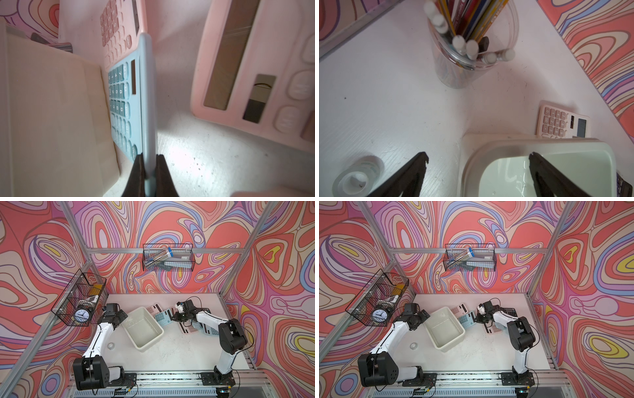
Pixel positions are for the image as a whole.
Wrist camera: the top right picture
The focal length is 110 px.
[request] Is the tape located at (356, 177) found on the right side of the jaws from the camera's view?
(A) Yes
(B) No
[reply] B
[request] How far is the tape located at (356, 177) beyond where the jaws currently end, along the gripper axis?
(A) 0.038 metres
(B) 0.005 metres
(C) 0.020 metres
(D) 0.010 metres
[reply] A
